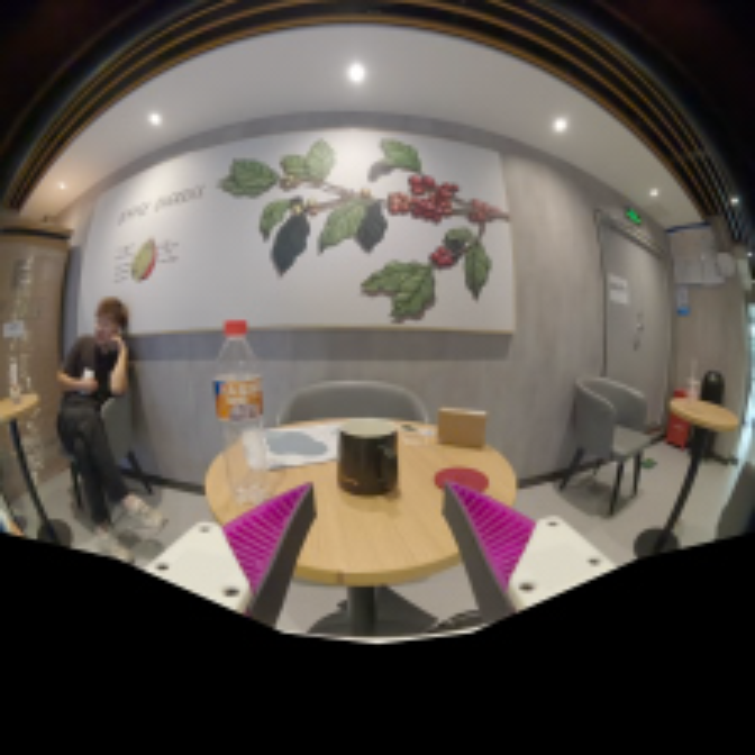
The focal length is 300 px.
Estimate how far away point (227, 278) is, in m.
1.343
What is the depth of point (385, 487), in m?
0.411
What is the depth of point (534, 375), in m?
1.658
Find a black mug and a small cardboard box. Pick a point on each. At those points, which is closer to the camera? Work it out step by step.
Black mug: at (369, 456), depth ≈ 40.1 cm
Small cardboard box: at (453, 426), depth ≈ 60.5 cm
Depths: 40.1 < 60.5
Closer to the camera: black mug
